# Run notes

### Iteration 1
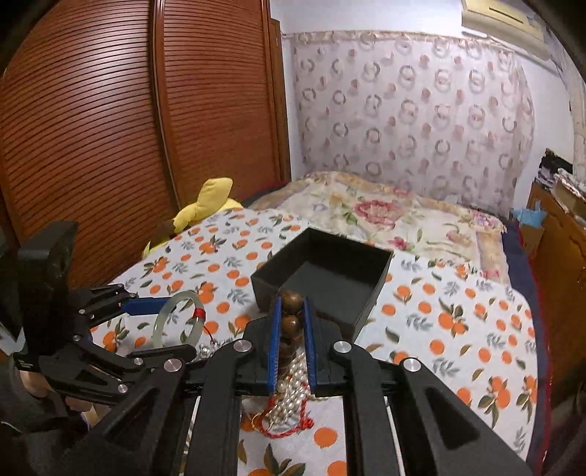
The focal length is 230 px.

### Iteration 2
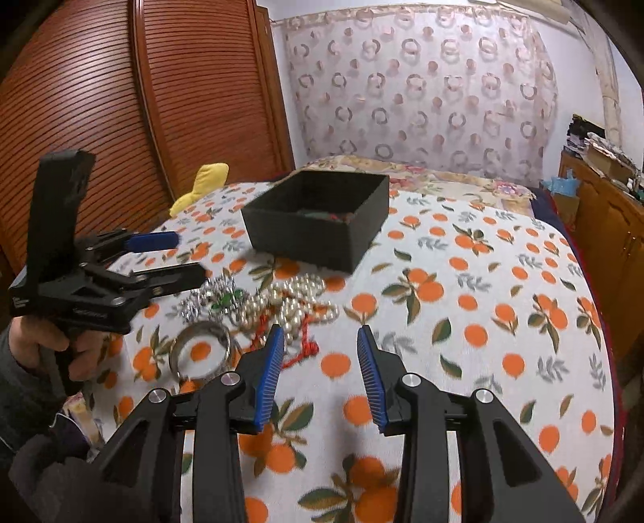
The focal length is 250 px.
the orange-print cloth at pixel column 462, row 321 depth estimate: 17.3 cm.
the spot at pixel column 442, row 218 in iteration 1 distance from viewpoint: 100.9 cm.
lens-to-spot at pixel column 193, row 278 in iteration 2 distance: 15.5 cm.
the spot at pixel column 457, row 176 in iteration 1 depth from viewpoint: 151.1 cm.
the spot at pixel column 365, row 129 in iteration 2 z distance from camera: 187.0 cm.
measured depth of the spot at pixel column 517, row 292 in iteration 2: 18.2 cm.
